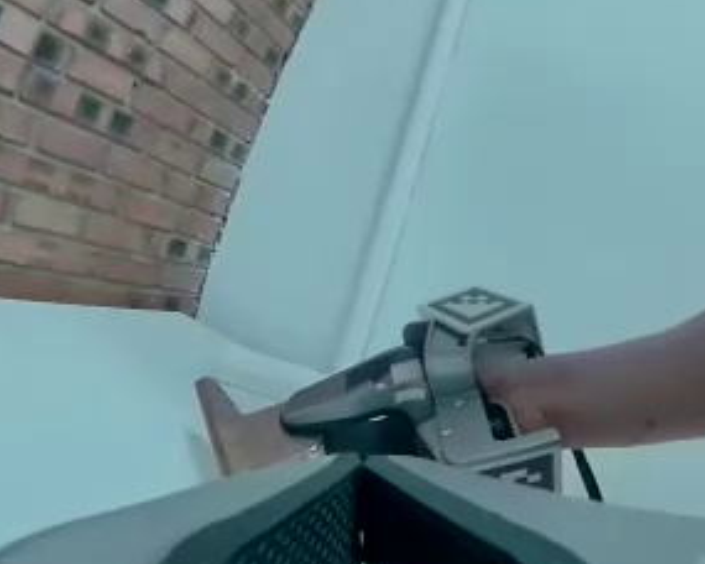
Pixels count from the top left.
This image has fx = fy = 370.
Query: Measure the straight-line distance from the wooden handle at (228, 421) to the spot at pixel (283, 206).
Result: About 540mm.
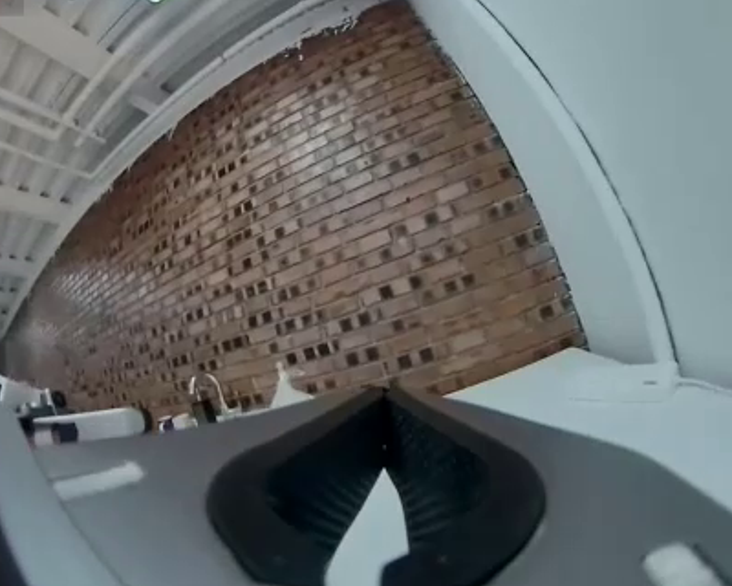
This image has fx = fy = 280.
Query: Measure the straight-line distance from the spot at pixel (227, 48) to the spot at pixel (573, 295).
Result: About 2243mm.
